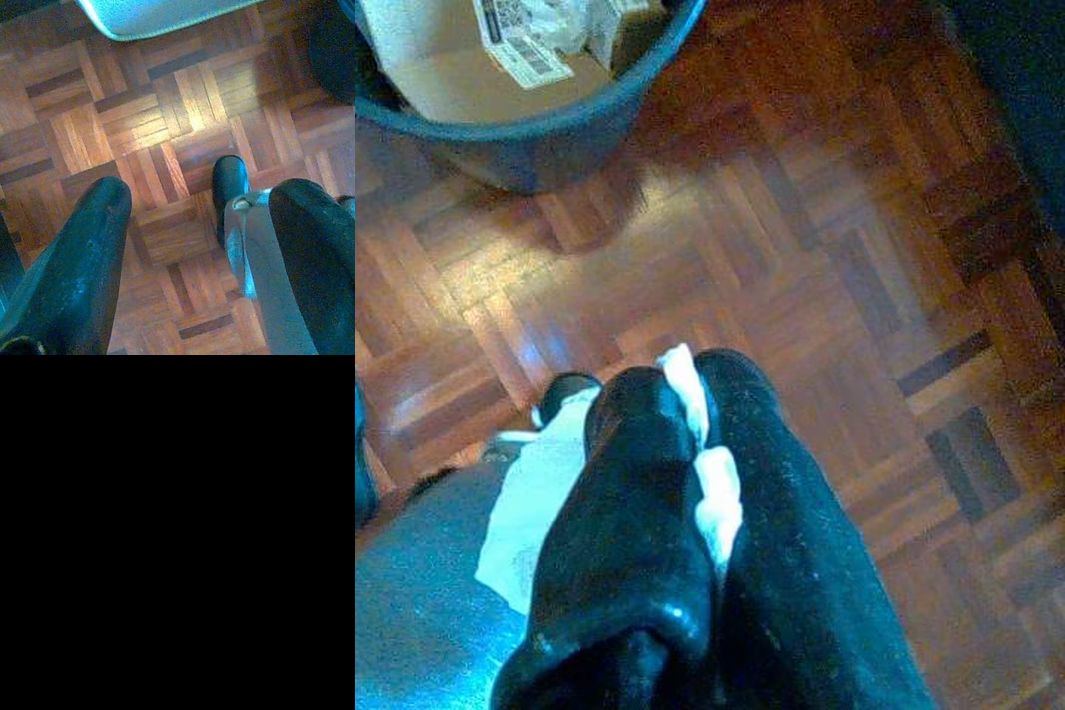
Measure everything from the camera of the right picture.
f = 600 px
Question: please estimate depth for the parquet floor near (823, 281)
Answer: approximately 659 mm

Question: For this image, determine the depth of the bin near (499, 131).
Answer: approximately 346 mm

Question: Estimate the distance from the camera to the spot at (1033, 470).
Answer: approximately 725 mm

